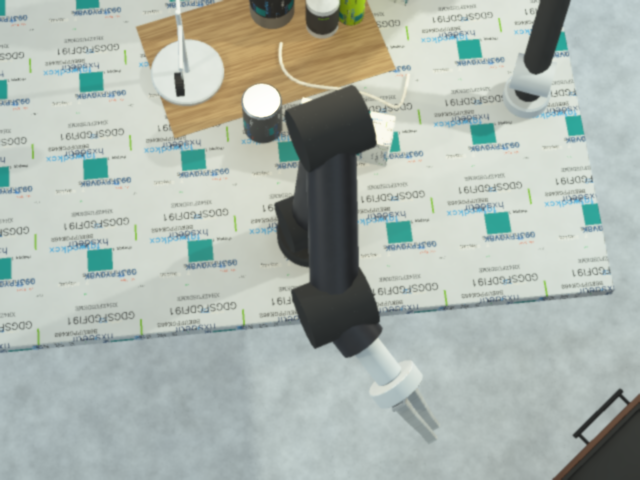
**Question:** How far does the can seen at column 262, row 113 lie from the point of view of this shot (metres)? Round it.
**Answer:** The depth is 2.5 m.

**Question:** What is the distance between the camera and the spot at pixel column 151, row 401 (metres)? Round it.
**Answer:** The spot at pixel column 151, row 401 sits about 3.2 m away.

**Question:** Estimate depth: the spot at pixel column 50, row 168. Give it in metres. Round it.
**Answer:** Roughly 2.6 m from the viewpoint.

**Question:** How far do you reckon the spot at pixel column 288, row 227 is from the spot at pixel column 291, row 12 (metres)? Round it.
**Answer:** Just about 0.5 m.

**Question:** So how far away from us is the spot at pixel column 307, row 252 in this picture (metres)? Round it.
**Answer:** Somewhere near 2.5 m.

